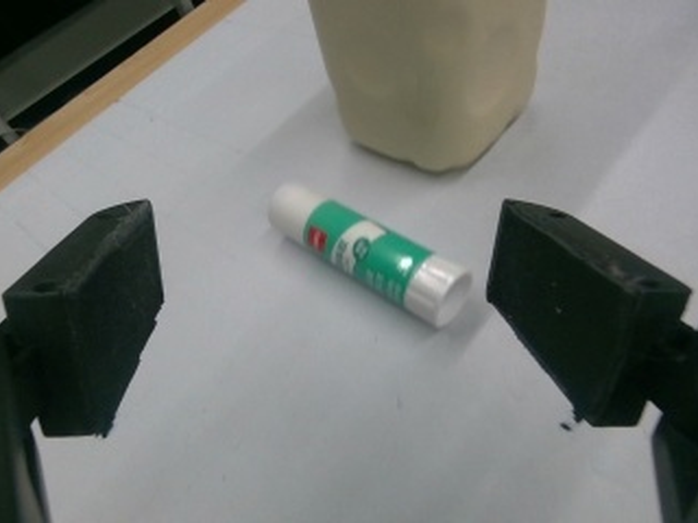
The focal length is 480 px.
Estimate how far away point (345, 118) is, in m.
0.244
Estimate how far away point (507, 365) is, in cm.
17.3
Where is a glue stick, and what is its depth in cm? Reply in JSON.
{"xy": [422, 282], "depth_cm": 17.8}
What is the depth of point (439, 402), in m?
0.171
